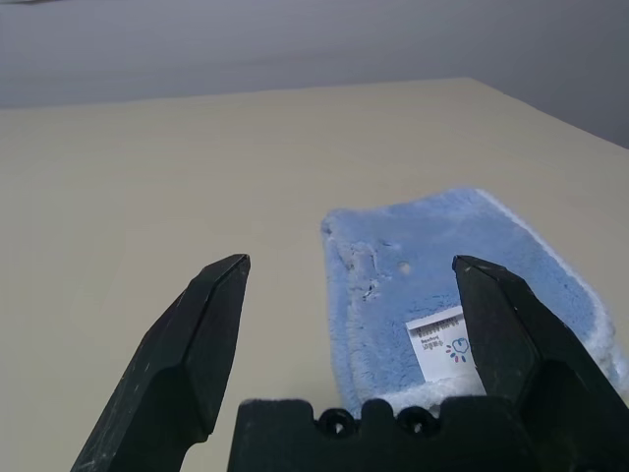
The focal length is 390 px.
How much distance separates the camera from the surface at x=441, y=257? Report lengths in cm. 20.6 centimetres
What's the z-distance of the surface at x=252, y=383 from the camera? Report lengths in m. 0.193 metres
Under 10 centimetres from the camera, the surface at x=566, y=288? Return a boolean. False
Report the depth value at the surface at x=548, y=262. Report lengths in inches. 7.3 inches
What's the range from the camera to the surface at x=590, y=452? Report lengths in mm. 67 millimetres
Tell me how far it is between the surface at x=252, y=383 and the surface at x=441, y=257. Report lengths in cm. 11.8 centimetres
